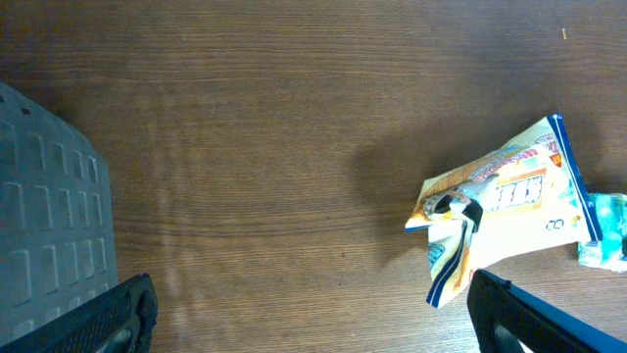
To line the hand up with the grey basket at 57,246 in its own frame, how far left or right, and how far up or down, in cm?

left: 17 centimetres / down: 6 centimetres

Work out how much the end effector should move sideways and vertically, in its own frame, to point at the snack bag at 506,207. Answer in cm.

right: 18 centimetres / down: 8 centimetres

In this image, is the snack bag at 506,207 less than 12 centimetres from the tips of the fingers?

no

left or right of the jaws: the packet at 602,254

right

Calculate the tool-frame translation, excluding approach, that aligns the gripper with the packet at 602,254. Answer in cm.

right: 30 centimetres / down: 14 centimetres

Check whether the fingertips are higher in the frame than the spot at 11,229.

no

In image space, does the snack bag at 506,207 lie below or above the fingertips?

above

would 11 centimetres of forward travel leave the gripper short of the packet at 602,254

yes

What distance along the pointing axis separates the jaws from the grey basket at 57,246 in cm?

10 centimetres

